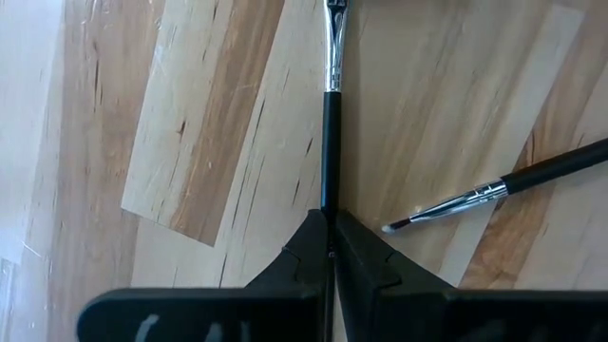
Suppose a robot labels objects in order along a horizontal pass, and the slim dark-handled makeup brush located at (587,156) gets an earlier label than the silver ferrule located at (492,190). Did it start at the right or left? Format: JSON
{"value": "right"}

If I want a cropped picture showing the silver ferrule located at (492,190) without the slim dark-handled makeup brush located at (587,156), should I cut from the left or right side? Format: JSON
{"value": "right"}

